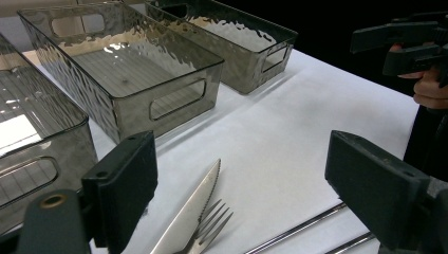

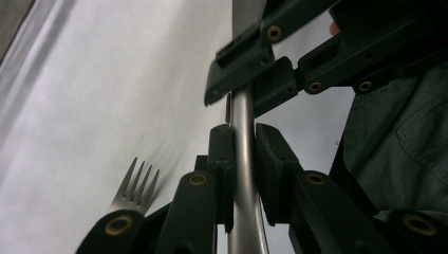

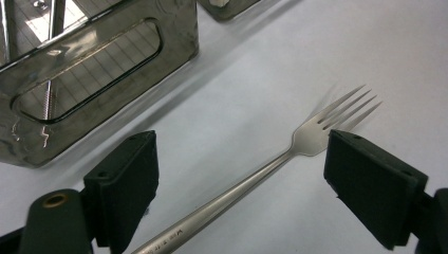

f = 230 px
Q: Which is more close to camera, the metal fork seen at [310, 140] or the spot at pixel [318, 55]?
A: The nearer one is the metal fork seen at [310, 140].
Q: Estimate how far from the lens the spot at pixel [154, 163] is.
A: Roughly 3.6 in.
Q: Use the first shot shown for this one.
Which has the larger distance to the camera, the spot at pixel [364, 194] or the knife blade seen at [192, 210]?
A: Probably the knife blade seen at [192, 210].
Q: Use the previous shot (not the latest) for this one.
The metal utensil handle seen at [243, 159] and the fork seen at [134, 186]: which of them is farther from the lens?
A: The fork is deeper.
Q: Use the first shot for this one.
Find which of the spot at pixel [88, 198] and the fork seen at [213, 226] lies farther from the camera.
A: The fork seen at [213, 226] is further.
